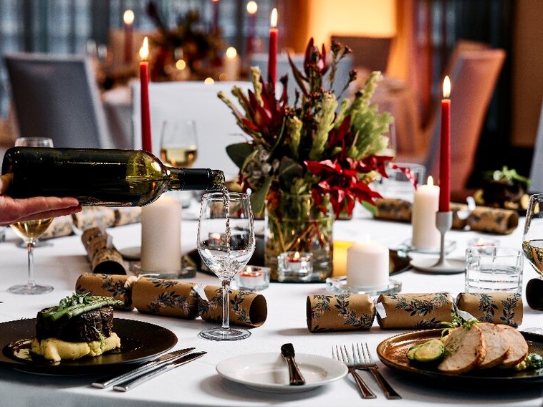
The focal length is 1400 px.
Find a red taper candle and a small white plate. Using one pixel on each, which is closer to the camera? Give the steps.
Red taper candle: at (445, 146), depth: about 225.5 cm
Small white plate: at (278, 371), depth: about 171.7 cm
Depths: 171.7 < 225.5
Closer to the camera: small white plate
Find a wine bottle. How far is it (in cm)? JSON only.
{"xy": [99, 175], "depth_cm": 185.5}
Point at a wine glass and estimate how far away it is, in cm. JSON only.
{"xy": [31, 228], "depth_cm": 218.7}
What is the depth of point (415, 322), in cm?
190.0
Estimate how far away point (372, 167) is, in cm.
220.8
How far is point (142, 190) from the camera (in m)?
1.898
